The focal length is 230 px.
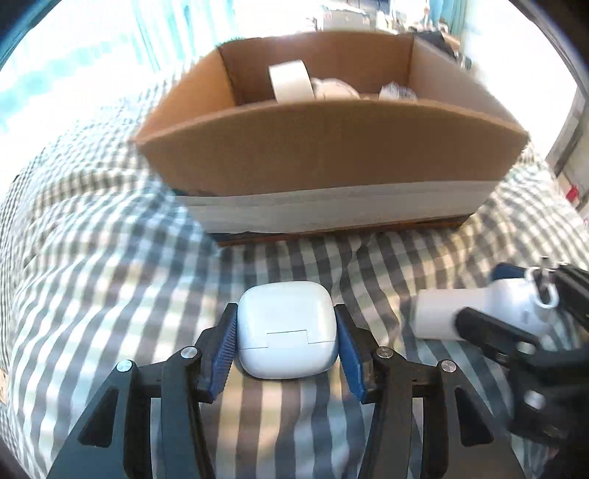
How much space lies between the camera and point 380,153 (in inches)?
3.24

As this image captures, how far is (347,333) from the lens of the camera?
0.300 ft

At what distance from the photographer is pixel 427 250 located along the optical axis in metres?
0.151

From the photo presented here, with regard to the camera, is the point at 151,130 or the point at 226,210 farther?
the point at 226,210

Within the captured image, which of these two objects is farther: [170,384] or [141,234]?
[141,234]

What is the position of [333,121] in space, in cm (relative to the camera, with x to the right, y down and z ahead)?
(1.7, -4.7, 7.0)

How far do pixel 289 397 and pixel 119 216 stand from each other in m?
0.203

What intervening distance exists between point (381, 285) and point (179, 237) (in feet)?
0.532

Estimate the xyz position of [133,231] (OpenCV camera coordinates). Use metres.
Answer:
(-0.128, -0.018, 0.159)

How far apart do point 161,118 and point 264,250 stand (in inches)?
4.45

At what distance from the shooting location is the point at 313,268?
6.14 inches

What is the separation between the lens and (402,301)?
0.138 meters

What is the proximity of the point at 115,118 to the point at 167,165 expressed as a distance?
0.423 m

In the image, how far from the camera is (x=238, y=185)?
0.100 m

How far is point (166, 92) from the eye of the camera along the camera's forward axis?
0.304 meters

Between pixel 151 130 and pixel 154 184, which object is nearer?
pixel 151 130

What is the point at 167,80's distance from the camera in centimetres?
32.5

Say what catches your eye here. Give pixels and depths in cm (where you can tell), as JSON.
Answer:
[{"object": "earbud case", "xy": [287, 328], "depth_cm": 10.2}, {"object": "cardboard box", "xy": [331, 162]}]
